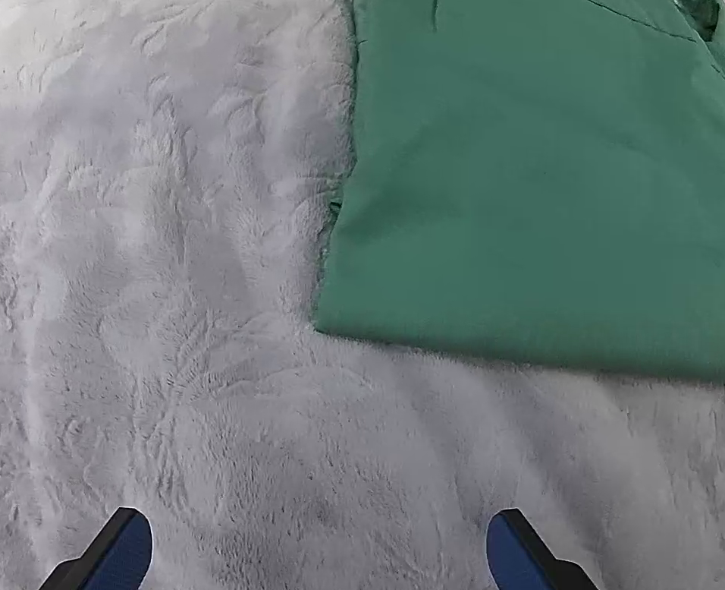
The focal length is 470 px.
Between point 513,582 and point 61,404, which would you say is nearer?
point 513,582

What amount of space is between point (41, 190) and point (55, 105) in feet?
0.168

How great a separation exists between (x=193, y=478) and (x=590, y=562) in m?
0.133

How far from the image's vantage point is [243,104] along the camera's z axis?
17.9 centimetres

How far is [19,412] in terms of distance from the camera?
0.420ft

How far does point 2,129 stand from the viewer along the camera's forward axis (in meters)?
0.173

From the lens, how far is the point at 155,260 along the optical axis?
151 millimetres

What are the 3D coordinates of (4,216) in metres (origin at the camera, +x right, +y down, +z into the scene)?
(-0.150, -0.042, 0.158)

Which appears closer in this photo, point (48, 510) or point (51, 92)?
point (48, 510)

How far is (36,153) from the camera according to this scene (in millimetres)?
170

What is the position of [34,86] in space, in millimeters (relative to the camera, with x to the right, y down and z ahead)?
(-160, -118, 182)

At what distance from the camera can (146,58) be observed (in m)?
0.189

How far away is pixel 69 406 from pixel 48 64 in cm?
18.6

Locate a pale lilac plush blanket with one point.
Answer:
[86,247]

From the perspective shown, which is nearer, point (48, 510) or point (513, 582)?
point (513, 582)

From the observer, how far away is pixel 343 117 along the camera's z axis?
177mm

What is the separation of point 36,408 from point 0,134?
0.145m

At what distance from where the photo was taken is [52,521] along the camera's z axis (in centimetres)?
11.6
